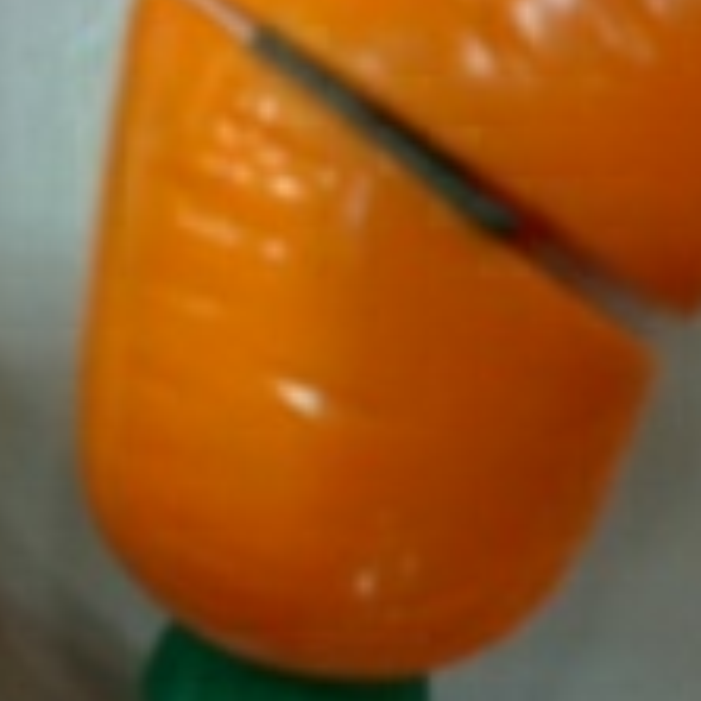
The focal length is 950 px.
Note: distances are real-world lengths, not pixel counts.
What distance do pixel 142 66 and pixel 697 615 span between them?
6.5 cm

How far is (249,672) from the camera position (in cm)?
6.0

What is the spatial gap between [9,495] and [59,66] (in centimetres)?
3.7

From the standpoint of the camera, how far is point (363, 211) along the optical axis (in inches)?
1.77

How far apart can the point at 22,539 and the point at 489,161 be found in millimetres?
60

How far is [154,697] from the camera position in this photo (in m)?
0.06

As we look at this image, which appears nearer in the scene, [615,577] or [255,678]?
[255,678]

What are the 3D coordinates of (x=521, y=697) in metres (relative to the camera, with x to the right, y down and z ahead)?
(0.015, 0.031, 0.084)

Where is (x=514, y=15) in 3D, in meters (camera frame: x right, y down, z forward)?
(0.007, -0.015, 0.042)

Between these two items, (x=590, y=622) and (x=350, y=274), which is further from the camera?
(x=590, y=622)

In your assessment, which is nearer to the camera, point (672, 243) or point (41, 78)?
point (672, 243)

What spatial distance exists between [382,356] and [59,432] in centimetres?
4.7

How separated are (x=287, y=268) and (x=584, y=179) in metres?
0.01

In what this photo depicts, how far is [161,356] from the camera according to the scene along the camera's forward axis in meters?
0.05

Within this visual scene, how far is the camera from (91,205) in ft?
0.27

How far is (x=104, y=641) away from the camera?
3.35 inches

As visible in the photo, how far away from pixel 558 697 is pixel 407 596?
0.04 metres

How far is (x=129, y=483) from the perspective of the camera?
0.176 ft

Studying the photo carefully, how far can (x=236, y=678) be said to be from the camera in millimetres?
60

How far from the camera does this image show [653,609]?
8.3 centimetres

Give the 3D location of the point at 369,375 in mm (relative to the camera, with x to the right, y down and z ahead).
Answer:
(1, 1, 46)
